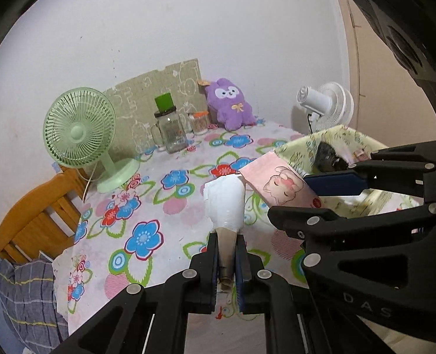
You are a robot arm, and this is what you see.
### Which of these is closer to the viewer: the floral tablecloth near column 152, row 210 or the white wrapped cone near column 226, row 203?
the white wrapped cone

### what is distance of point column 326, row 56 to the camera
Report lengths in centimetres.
76.5 centimetres

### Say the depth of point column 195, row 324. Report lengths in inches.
6.4 inches

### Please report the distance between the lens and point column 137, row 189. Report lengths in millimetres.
447 millimetres

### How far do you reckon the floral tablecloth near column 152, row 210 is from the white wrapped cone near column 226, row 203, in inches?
11.0 inches

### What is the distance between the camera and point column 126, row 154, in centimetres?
63.0 centimetres

